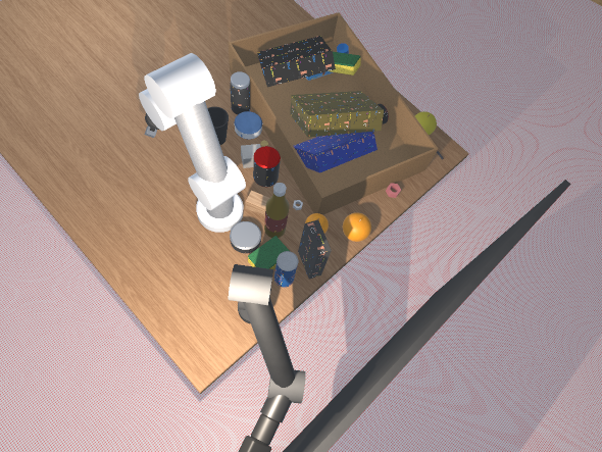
point column 380, row 168 z distance from camera (feet)	4.8
the can near column 245, row 237 depth value (feet)	4.3
the box near column 335, row 149 depth from viewpoint (feet)	4.3
camera proximity point column 291, row 120 vs point column 328, row 122	point column 328, row 122
depth to point column 433, row 131 (feet)	5.0
true distance the can near column 245, row 237 to the box near column 335, row 149 (feet)	1.1
